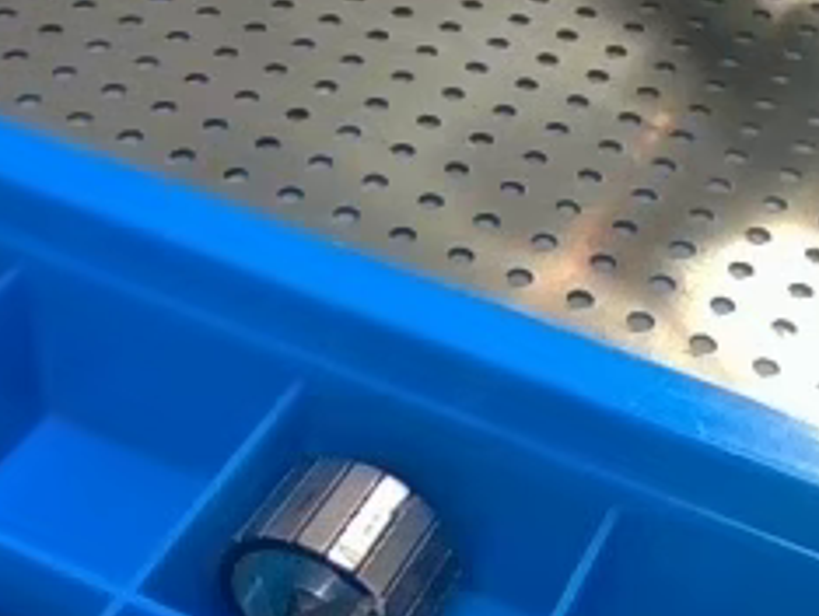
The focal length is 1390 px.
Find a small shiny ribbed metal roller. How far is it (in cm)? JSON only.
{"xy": [341, 526], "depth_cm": 21.6}
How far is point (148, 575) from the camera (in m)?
0.204
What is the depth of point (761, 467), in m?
0.210
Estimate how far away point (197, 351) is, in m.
0.236
